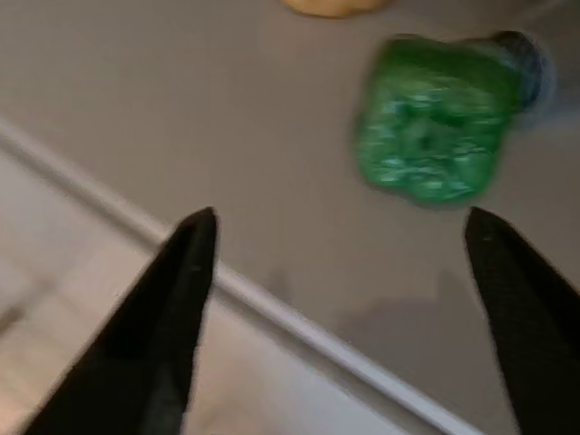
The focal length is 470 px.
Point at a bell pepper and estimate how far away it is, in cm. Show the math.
Position in the image: (433, 120)
Edges: (414, 204), (457, 43)
Span in pixels = sqrt((457 - 414)^2 + (204 - 43)^2) = 167 px
Real span ≈ 7.9 cm
Distance from the camera = focal length * real span / span in pixels = 470 * 7.9 / 167 = 22.2 cm
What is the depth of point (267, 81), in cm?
28.9
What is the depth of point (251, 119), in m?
0.269
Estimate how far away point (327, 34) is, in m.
0.320
